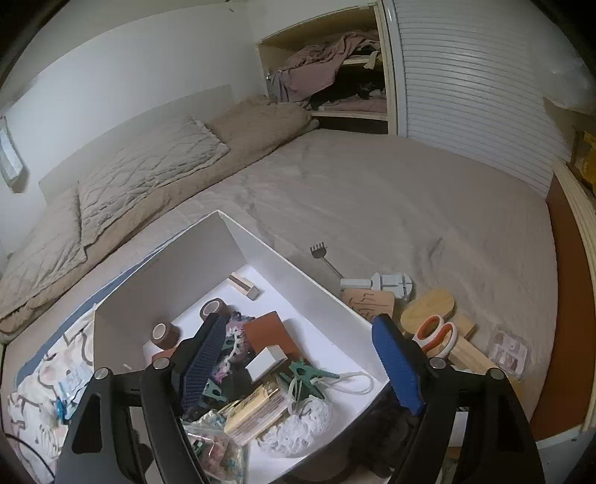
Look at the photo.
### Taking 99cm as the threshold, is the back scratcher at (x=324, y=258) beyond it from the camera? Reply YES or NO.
NO

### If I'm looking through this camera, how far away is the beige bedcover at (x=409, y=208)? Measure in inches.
Its depth is about 18.3in.

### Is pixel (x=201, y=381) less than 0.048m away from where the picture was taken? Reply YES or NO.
NO

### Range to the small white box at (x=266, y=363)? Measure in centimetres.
About 21.3cm from the camera.

